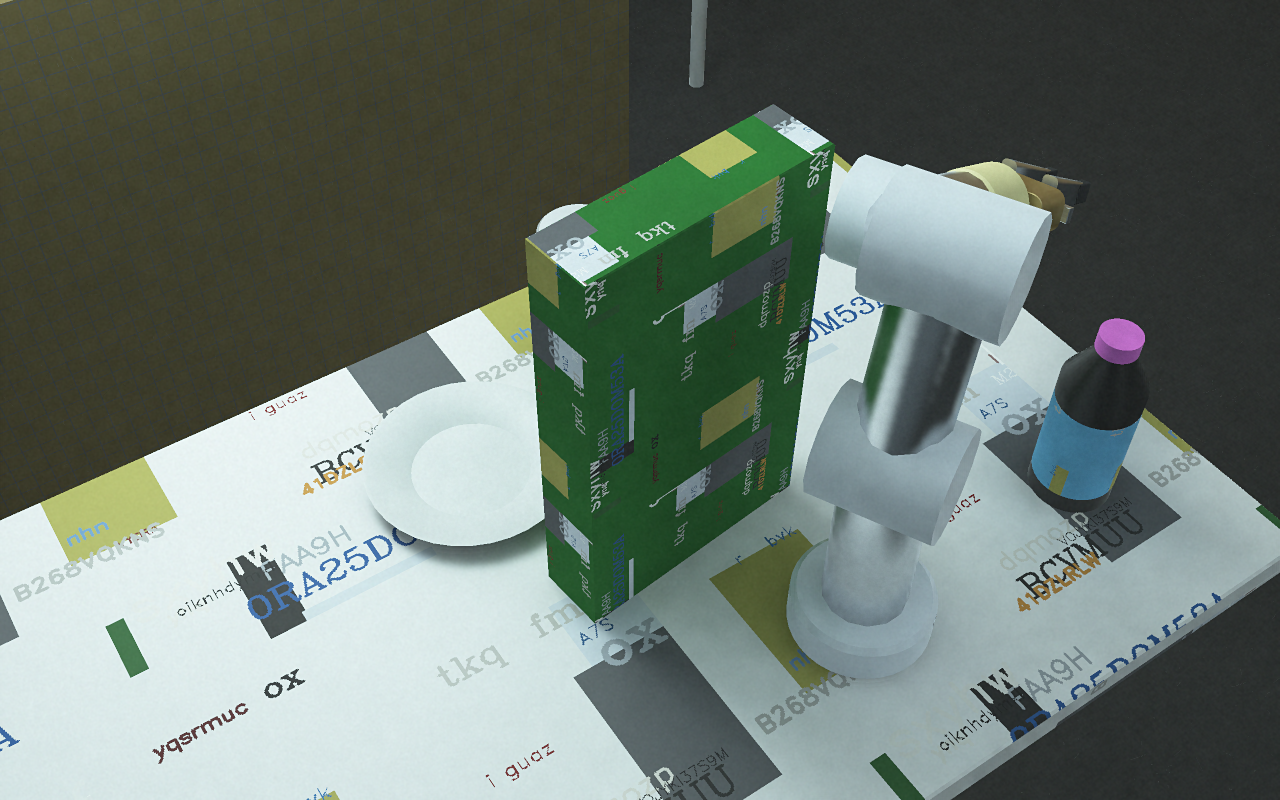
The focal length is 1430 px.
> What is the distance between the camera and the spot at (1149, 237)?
It's 2453 mm away.
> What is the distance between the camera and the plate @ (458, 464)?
It's 1066 mm away.
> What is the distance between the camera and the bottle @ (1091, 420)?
It's 973 mm away.
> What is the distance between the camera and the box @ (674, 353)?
It's 841 mm away.
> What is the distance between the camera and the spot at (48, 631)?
It's 971 mm away.
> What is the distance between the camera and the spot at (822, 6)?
It's 2922 mm away.
